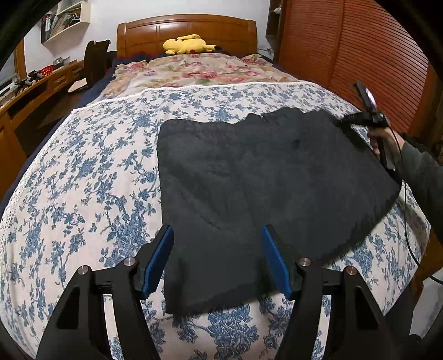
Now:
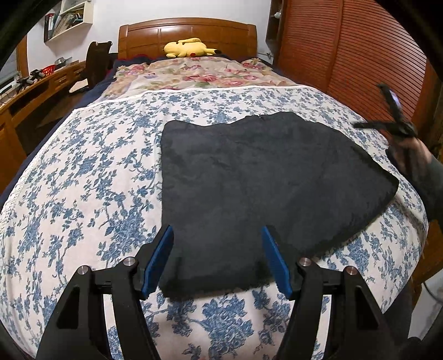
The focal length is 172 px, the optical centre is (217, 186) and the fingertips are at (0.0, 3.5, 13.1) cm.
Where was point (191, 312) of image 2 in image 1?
[197, 319]
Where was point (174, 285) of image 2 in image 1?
[179, 293]
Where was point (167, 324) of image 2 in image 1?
[173, 331]
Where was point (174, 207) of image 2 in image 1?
[175, 211]
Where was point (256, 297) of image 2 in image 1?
[261, 302]
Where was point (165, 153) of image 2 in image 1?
[165, 154]
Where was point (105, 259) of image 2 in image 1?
[108, 266]
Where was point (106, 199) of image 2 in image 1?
[107, 203]
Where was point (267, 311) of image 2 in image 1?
[272, 316]
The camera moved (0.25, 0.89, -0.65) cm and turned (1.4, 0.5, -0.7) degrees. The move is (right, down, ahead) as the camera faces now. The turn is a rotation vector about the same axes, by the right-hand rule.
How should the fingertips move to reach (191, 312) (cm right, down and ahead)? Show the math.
Match in image 1: (197, 319)
Lens distortion: too large to triangulate
Depth by eye ≈ 13.2 cm
Right of the camera ≈ -2.5 cm
Down from the camera ≈ 12.3 cm
Offset = (right, down, depth) - fingertips = (-2.5, 12.3, 13.2) - (0.0, 3.5, 13.1) = (-2.5, 8.8, 0.1) cm
If I closed now, would that point be between the fingertips? no
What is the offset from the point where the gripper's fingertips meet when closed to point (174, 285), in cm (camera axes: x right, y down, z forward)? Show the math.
Match in image 1: (179, 293)
Lens distortion: too large to triangulate
Depth by eye ≈ 13.5 cm
Right of the camera ≈ -3.9 cm
Down from the camera ≈ 9.1 cm
Offset = (right, down, depth) - fingertips = (-3.9, 9.1, 13.5) - (0.0, 3.5, 13.1) = (-3.9, 5.6, 0.4) cm
If I closed now, would that point be between the fingertips? no
